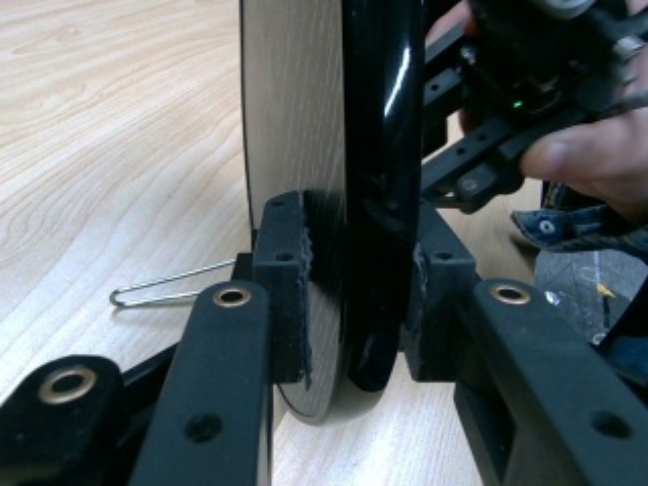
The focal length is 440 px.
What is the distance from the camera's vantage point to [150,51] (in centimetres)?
37.8

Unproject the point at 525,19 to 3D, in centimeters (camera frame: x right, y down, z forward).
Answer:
(6.4, -7.2, 14.1)

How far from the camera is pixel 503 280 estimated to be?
0.268ft

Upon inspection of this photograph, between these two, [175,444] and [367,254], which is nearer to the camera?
[175,444]

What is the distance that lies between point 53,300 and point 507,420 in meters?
0.202

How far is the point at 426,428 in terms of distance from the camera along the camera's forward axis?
21.2cm

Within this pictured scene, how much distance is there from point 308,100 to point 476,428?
0.240 ft

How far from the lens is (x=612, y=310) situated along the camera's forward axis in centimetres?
129.2

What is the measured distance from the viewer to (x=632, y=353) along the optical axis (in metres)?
0.295

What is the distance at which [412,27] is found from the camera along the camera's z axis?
71mm

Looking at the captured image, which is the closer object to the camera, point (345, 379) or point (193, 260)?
point (345, 379)

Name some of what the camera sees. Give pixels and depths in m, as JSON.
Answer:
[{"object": "black tray", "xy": [361, 152], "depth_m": 0.077}]

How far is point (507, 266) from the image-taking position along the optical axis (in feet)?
1.030

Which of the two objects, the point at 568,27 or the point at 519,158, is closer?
the point at 568,27

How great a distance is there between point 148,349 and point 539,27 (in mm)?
197

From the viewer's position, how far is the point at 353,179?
7.9cm

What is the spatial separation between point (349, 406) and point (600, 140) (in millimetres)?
136

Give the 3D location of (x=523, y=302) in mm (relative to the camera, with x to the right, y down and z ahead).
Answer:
(34, 10, 75)
